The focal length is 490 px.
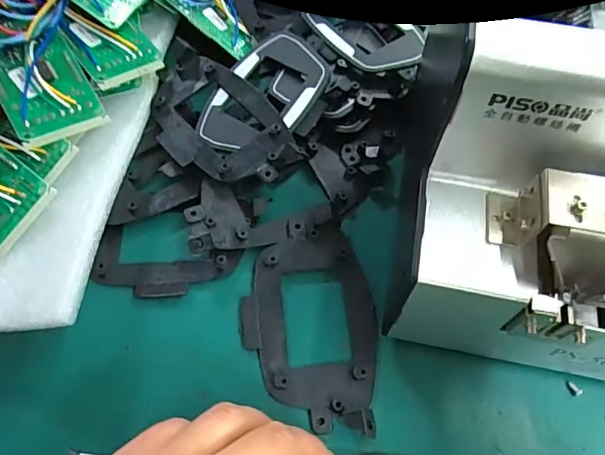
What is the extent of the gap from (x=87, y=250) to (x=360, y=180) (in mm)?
166

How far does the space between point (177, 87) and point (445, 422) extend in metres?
0.258

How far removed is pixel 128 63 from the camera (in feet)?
1.030

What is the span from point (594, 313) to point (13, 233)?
28.4 centimetres

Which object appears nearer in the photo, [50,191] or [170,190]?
[50,191]

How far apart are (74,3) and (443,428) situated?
1.049 ft

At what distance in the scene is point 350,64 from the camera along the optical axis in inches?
13.20

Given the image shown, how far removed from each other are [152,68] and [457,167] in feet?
0.698

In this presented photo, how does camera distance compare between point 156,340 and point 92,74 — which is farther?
point 92,74

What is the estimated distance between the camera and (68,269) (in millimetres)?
242

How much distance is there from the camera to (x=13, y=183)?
10.63 inches

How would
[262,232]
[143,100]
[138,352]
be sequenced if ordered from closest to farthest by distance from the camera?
[138,352]
[262,232]
[143,100]

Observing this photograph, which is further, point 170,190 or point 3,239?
point 170,190

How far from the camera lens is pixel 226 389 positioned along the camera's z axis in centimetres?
24.9

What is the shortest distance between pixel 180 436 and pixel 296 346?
0.083 meters

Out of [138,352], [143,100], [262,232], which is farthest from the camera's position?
[143,100]

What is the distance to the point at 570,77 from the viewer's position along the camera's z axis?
17.7 centimetres

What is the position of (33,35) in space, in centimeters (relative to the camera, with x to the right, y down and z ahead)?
(-15.7, -11.2, 28.7)

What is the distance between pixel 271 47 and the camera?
1.117 feet

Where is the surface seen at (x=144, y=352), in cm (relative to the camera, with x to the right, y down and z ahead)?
(-8.4, 6.6, 26.0)

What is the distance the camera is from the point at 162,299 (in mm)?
275

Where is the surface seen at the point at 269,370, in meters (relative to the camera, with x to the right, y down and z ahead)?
(-0.017, 0.074, 0.254)

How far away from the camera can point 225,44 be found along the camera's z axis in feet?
1.157
